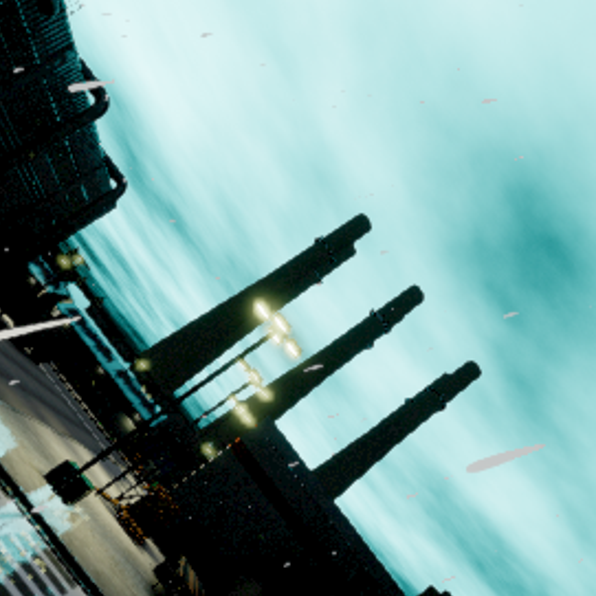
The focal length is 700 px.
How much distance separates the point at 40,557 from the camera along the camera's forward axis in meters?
17.0

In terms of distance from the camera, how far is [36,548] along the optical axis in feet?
56.6

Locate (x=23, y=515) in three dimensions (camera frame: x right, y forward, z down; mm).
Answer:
(-7339, 18596, 5998)

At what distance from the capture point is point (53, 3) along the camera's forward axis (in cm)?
4296

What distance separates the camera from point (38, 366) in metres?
71.4

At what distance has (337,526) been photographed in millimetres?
45395

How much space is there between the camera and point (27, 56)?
156 ft

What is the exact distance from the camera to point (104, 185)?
223 feet

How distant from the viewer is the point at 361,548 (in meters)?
45.2

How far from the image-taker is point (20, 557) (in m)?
15.4
